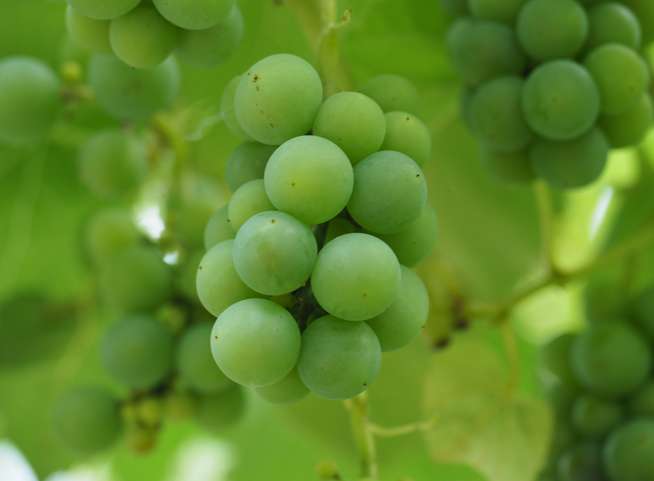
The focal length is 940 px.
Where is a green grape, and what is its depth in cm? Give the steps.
Location: (133, 86)
Edge pixels: (88, 82), (178, 90)
Size in the image = √((178 − 88)² + (90 − 82)²) = 90 px
True size ≈ 1.9 cm
Depth = focal length × true size / size in the image = 940 × 1.9 / 90 = 19.8 cm
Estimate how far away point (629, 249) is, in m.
0.24
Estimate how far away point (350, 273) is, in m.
0.13
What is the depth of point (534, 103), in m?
0.18
